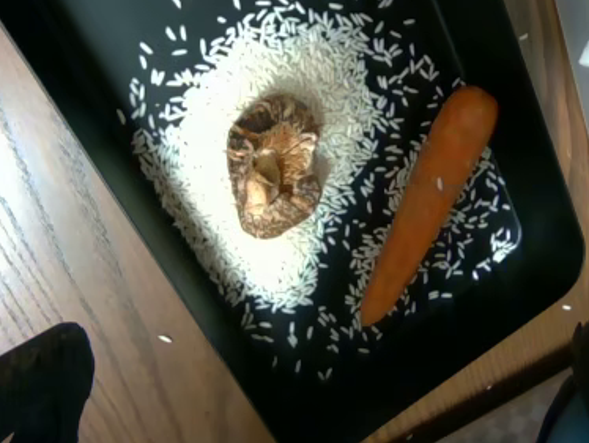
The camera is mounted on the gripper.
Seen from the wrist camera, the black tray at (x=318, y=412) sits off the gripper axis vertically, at 16.8 cm down.
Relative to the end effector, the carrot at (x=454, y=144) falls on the right.
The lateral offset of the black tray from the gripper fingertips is 0.8 cm to the left.
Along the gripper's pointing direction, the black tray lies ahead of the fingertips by 11.9 cm.
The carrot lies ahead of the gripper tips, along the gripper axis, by 16.1 cm.
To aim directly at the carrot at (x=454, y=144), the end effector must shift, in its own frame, down.
